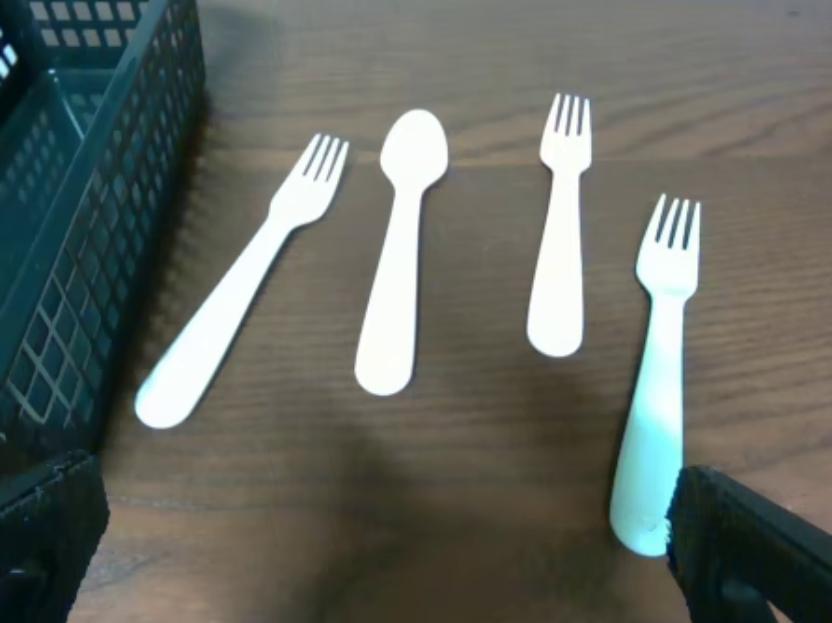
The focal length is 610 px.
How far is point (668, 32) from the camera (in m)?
0.389
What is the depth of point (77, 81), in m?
0.350
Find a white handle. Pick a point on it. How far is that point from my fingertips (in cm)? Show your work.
Where the fingertips would meet: at (381, 507), depth ~ 9.5 cm
White handle: at (651, 448), depth ~ 21.8 cm
Ahead = object depth - fingertip depth = 21.8 - 9.5 = 12.3 cm
Right of the fingertips ~ 9.8 cm
Down from the fingertips ~ 2.4 cm
Straight-line distance = sqrt(ahead**2 + right**2 + down**2) = sqrt(12.3**2 + 9.8**2 + 2.4**2) = 15.9 cm
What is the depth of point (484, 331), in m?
0.251
